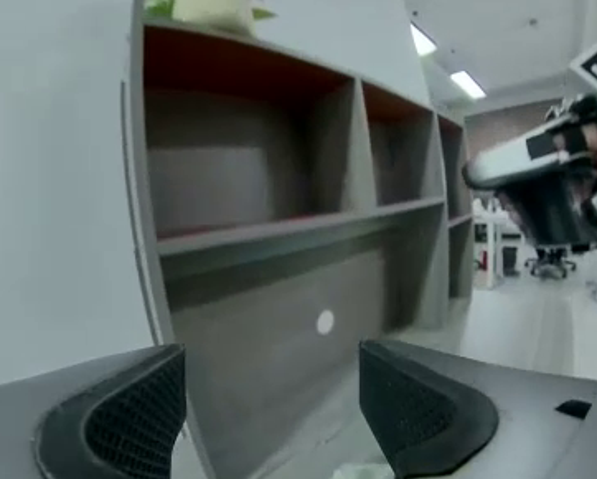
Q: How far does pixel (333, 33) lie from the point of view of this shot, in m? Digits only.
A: 0.501
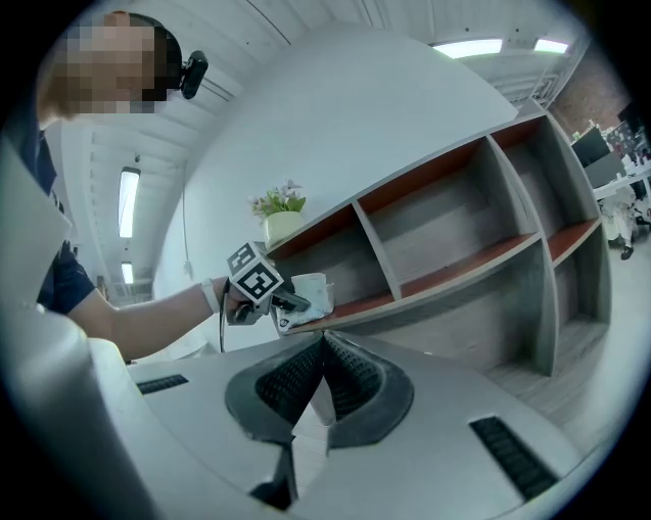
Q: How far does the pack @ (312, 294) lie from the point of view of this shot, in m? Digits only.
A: 0.369
